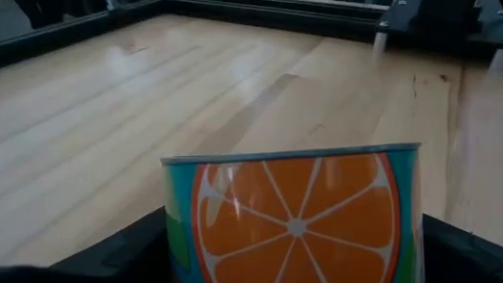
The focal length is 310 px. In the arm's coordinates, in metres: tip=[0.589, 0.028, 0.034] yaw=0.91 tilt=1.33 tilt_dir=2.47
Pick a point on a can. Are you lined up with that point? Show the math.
Can: pixel (295, 223)
Where the gripper would land if lowered straight down: (284, 274)
Error right in the picture ≈ -0.004 m
Error up in the picture ≈ -0.039 m (as if seen from straight overhead; perspective puts the point's pixel above the landing spot)
Picture right, in the arm's axes = (cos(yaw), sin(yaw)) = (cos(0.91), sin(0.91)) = (0.614, 0.790)
Picture up, in the arm's axes = (-sin(yaw), cos(yaw)) = (-0.790, 0.614)
Move = error right × picture right + error up × picture up = -0.004 × (0.614, 0.790) + (-0.039) × (-0.790, 0.614) = (0.028, -0.027) m
Target = tip + move = (0.589, 0.028) + (0.028, -0.027) = (0.617, 0.001) m
Distance to move = √(0.028² + (-0.027)²) = 0.039 m
Lined up (within 0.02 m)? 0.039 ≥ 0.02, so no
